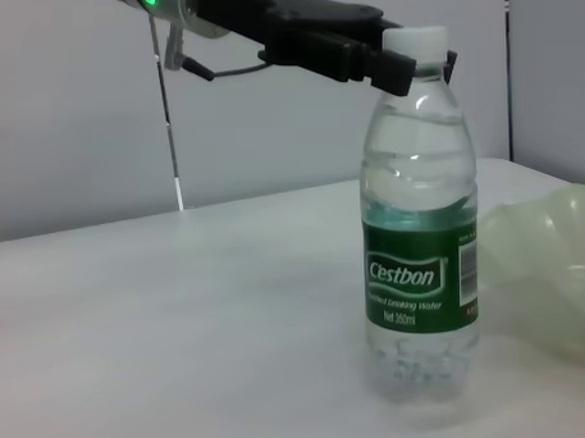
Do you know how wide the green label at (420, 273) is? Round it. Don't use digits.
Six centimetres.
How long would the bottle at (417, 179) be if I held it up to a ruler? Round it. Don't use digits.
Twenty-one centimetres.
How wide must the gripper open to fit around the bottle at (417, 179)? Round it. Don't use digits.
Six centimetres.
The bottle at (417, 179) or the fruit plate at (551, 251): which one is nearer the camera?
The bottle.
